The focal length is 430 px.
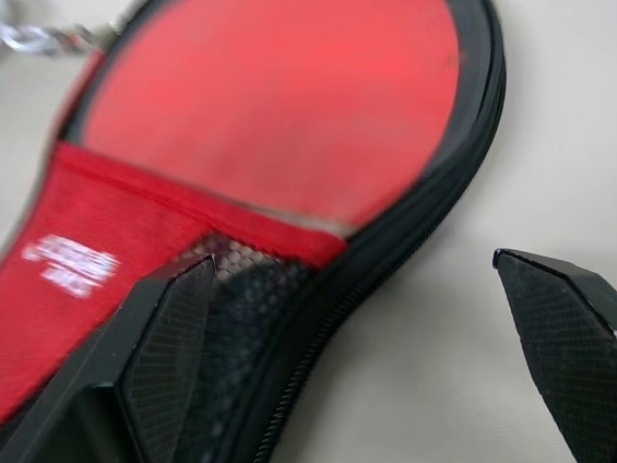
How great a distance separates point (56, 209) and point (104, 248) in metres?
0.032

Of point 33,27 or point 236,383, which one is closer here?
point 236,383

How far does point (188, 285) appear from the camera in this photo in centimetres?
8.4

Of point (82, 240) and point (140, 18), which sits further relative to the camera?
point (140, 18)

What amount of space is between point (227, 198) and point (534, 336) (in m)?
0.109

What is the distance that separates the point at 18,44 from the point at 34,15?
0.022 metres

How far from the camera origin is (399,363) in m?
0.133

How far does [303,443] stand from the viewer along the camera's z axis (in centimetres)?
13.0

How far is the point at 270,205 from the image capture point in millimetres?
152

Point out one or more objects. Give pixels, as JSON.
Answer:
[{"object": "table tennis paddle", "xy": [293, 88]}]

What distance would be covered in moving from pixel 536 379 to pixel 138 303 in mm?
78

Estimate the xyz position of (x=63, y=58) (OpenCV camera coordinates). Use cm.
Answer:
(-14.0, -9.9, 24.4)

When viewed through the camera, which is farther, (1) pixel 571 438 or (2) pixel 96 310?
(2) pixel 96 310

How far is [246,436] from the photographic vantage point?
105 mm

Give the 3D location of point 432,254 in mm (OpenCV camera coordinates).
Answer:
(41, 8, 144)

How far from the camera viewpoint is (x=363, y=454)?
4.93 inches

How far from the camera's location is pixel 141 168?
0.177 meters

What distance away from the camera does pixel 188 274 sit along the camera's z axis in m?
0.085
